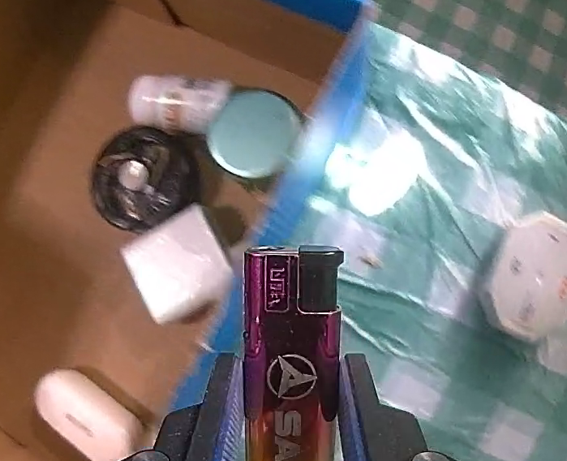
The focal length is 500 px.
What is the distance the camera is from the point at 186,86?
0.849 ft

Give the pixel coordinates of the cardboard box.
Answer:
(311,174)

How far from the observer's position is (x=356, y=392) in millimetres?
97

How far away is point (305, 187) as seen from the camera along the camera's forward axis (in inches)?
9.21

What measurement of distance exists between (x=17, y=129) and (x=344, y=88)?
0.24m

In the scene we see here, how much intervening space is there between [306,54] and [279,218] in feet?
0.32

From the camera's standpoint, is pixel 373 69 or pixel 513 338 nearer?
pixel 513 338

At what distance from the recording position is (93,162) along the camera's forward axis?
0.973 feet

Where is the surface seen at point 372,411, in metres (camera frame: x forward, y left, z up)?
(0.089, -0.017, -0.034)

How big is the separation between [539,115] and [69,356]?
1.062 ft

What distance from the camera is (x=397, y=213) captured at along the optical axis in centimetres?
27.2

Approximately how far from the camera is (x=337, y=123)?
22.7 centimetres

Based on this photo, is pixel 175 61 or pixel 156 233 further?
pixel 175 61

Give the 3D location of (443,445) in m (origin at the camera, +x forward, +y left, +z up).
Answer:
(0.257, -0.091, -0.122)

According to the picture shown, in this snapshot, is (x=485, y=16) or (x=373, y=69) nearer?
(x=373, y=69)

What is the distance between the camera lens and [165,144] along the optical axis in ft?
0.86

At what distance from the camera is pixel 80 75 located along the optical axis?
0.997ft

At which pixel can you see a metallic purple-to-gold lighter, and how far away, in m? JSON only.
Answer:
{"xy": [289, 394], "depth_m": 0.109}

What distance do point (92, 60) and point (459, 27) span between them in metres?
0.51
